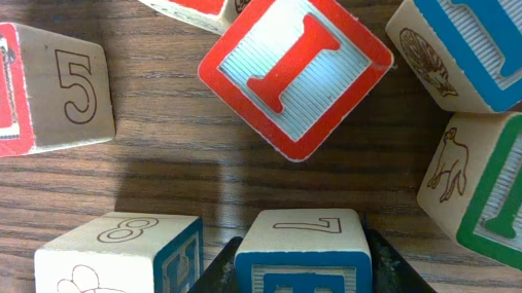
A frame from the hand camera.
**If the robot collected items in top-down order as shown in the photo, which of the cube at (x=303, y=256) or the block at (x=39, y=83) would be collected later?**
the cube

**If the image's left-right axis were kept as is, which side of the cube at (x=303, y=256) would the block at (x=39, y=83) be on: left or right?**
left

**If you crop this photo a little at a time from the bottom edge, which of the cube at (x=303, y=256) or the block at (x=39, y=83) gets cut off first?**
the cube

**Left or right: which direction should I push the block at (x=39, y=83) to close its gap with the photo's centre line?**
right

